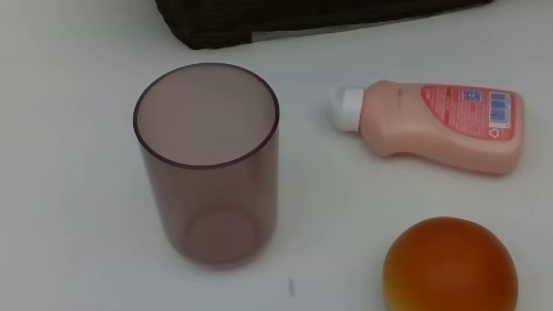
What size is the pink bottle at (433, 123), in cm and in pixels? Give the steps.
Real size ≈ 11.2 cm
Edges: (332, 111), (522, 135)
Size in pixels = sqrt((522 - 332)^2 + (135 - 111)^2) = 192 px
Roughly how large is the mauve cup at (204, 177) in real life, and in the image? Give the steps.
Real size ≈ 10.6 cm
Edges: (203, 262), (207, 63)
Size in pixels = sqrt((207 - 203)^2 + (262 - 63)^2) = 199 px
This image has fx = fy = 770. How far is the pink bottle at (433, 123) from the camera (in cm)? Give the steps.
Distance = focal length * real size / size in pixels = 770 * 11.2 / 192 = 44.9 cm
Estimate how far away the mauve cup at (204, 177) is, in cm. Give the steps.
Distance = focal length * real size / size in pixels = 770 * 10.6 / 199 = 41.0 cm
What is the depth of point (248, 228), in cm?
39.9
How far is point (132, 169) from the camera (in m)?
0.470
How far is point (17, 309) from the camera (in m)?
0.414
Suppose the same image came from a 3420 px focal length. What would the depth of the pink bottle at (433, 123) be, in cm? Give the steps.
Distance = focal length * real size / size in pixels = 3420 * 11.2 / 192 = 199.5 cm
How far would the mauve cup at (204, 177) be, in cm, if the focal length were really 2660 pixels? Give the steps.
Distance = focal length * real size / size in pixels = 2660 * 10.6 / 199 = 141.7 cm
